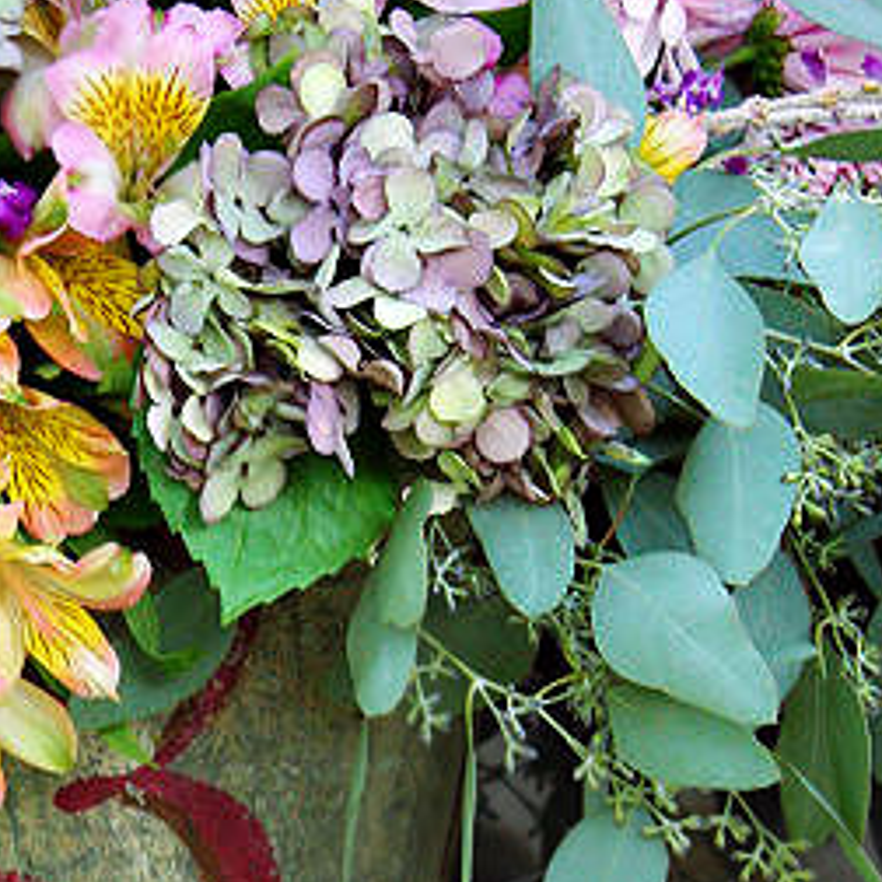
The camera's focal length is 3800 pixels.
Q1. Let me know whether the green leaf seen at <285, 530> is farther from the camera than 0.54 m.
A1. yes

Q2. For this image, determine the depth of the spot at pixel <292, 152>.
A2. 0.91 m

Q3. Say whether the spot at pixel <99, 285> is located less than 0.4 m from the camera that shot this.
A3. no

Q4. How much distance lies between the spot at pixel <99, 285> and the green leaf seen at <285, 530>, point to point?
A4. 0.08 m

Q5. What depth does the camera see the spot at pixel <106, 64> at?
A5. 0.92 m

